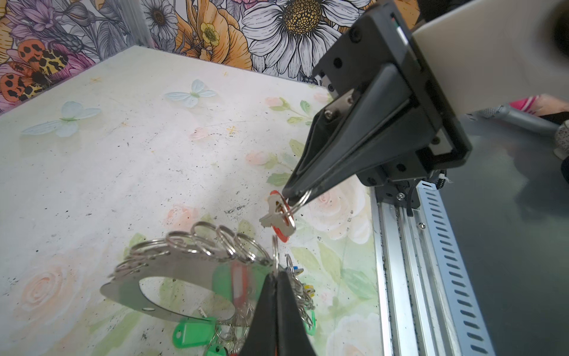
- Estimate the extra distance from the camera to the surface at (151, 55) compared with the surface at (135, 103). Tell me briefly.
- Roughly 14.6 centimetres.
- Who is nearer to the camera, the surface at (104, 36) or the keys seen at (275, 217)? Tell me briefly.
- That would be the keys seen at (275, 217).
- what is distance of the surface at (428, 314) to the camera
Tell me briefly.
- Looks like 24.7 centimetres.
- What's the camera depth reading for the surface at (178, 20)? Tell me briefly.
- It's 61.8 centimetres away.
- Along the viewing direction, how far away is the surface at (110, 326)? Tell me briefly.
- Roughly 20.9 centimetres from the viewpoint.
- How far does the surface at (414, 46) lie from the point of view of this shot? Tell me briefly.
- The surface at (414, 46) sits about 10.6 centimetres away.
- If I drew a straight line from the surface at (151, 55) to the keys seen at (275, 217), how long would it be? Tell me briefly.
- I get 69.5 centimetres.
